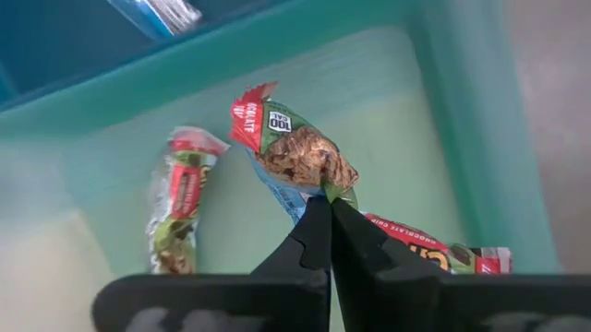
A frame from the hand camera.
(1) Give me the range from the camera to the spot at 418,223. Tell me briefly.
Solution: Roughly 0.200 meters.
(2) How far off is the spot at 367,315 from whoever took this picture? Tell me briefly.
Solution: About 0.061 meters.
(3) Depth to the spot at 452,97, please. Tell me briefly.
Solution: I'd estimate 0.181 meters.
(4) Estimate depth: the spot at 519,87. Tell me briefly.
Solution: 0.186 meters from the camera.
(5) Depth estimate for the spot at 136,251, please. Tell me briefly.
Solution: The spot at 136,251 sits about 0.201 meters away.
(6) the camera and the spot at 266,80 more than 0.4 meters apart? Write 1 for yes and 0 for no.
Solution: 0
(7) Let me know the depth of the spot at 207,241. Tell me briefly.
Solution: That's 0.200 meters.
